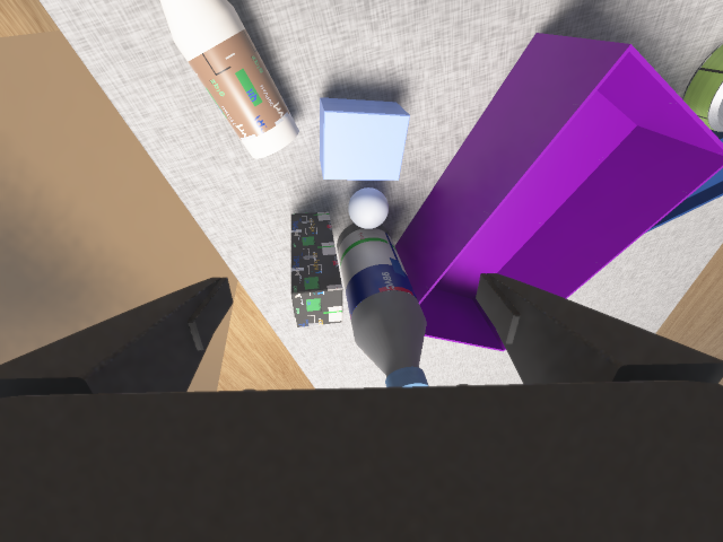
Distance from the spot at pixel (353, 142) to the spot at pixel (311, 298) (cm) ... 12.4
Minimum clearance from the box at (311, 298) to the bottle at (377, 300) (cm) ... 0.8
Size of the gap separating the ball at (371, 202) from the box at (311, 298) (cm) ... 2.0
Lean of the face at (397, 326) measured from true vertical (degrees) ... 27
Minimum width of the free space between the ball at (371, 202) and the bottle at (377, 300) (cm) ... 0.6
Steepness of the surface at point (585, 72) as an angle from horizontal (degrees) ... 90
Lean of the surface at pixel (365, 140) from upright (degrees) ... 90
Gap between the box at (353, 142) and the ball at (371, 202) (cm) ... 1.9
